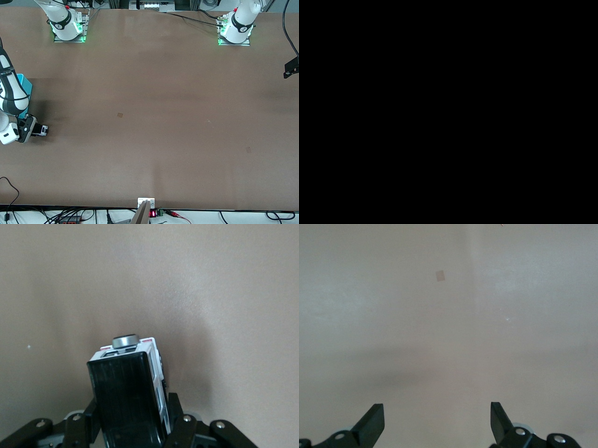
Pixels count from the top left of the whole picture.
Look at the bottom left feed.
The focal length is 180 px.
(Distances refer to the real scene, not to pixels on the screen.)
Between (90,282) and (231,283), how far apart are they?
0.428ft

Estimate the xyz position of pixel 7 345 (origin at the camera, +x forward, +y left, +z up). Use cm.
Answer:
(18.9, 15.1, -0.9)

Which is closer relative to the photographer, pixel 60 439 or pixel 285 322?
pixel 60 439

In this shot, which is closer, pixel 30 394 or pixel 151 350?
pixel 151 350

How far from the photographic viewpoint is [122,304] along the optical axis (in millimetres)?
172

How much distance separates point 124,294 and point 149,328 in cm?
4.0

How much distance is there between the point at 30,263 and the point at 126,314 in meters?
0.111

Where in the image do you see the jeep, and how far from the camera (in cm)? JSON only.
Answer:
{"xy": [133, 387], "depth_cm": 12.2}

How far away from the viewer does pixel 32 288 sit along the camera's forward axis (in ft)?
0.596

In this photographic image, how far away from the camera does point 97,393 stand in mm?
125

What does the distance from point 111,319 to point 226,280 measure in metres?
0.112

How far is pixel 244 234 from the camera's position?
15.5 centimetres

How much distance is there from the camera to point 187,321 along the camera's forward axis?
0.544 ft

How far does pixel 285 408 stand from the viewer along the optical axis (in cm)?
16.1

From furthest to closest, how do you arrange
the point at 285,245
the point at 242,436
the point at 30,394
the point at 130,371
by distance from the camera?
the point at 30,394 > the point at 285,245 > the point at 130,371 > the point at 242,436

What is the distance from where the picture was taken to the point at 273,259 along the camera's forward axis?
0.154 metres

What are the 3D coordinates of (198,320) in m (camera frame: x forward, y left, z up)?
(0.165, -0.044, 0.015)

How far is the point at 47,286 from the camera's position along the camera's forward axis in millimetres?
180
